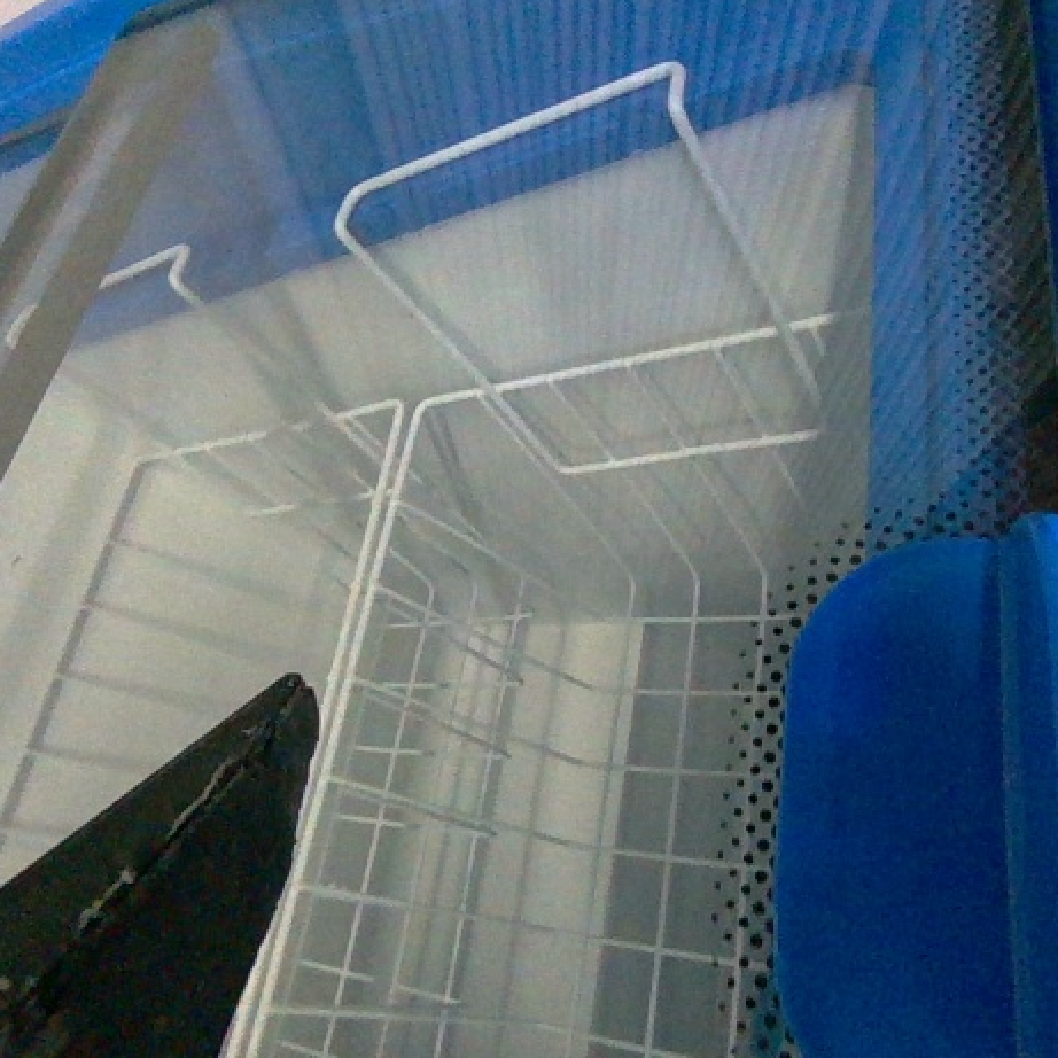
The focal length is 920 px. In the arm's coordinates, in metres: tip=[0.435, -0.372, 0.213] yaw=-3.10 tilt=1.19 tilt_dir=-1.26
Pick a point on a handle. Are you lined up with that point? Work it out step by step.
Handle: pixel (919, 808)
Where the gripper would land if it went straight down: (776, 779)
Error right in the image ≈ 0.018 m
Error up in the image ≈ -0.007 m
Image right, in the arm's axes = (cos(yaw), sin(yaw)) = (cos(-3.10), sin(-3.10)) = (-0.999, -0.042)
Image up, in the arm's axes = (-sin(yaw), cos(yaw)) = (0.042, -0.999)
Move = error right * image right + error up * image up = 0.018 * (-0.999, -0.042) + (-0.007) * (0.042, -0.999) = (-0.018, 0.006) m
Goal = tip + move = (0.435, -0.372) + (-0.018, 0.006) = (0.417, -0.366) m
Distance to move = sqrt((-0.018)^2 + 0.006^2) = 0.019 m
Lined up (within 0.02 m)? 0.019 < 0.02, so yes
